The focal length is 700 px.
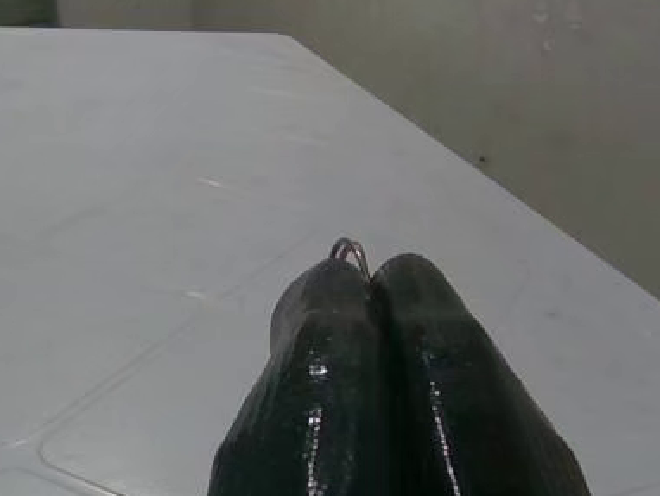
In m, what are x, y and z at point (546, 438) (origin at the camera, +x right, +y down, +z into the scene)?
(0.020, 0.018, 0.067)

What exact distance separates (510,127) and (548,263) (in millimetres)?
367

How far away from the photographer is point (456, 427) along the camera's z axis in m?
0.065

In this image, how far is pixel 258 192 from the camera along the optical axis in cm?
43.2

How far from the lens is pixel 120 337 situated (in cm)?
28.7

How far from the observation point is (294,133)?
21.38 inches

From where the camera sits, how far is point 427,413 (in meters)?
0.066

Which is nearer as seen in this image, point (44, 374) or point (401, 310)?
point (401, 310)

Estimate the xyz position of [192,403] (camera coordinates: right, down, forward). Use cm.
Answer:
(-5.1, 5.7, 25.5)

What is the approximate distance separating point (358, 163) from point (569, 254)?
165 mm

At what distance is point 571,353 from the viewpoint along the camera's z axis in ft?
1.009

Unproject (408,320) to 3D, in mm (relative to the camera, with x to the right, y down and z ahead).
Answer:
(8, 8, 77)

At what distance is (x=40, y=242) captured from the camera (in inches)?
13.82

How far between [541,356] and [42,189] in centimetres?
29.2

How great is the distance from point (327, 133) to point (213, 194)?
154mm

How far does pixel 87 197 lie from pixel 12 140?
0.111 metres

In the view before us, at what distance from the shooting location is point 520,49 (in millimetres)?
696

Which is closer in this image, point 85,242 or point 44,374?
point 44,374

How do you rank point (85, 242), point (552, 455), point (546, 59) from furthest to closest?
1. point (546, 59)
2. point (85, 242)
3. point (552, 455)

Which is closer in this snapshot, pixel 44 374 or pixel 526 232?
pixel 44 374

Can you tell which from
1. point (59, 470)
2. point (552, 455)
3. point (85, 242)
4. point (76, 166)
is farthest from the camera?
point (76, 166)

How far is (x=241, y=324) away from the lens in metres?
0.303

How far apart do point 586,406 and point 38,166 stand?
346 millimetres
